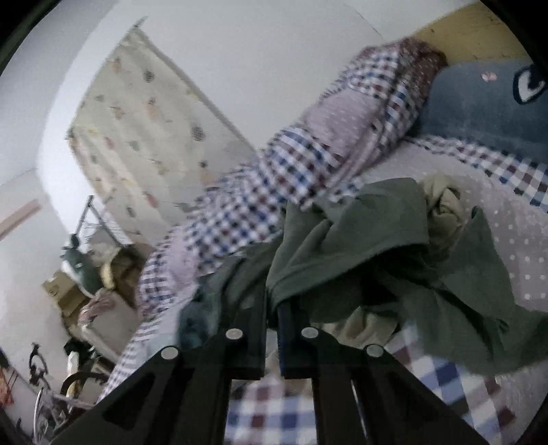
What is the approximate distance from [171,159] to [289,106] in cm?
77.2

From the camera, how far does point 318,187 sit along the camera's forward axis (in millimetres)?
640

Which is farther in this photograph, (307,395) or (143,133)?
(143,133)

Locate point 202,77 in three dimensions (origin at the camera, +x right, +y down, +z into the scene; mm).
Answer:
(-386, -908, 892)

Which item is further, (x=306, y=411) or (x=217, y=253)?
(x=217, y=253)

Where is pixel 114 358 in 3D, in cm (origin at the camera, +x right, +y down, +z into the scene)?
(-105.6, 81.5, 95.1)

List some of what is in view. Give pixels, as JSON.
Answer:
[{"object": "blue cushion", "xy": [480, 112]}, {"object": "green garment", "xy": [360, 246]}]

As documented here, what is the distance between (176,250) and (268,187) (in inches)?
18.61

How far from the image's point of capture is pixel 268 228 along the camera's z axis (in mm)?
730

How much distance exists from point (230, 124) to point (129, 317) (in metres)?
1.458

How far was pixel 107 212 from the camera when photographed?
1.382m

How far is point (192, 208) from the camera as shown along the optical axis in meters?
0.936

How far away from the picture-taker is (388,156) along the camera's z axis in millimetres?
591

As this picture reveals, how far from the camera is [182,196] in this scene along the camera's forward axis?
1.256 m

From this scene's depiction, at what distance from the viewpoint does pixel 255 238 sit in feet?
2.466

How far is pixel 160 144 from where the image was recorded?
1105 mm

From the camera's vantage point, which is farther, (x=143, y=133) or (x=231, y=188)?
(x=143, y=133)

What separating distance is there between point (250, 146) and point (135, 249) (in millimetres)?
1239
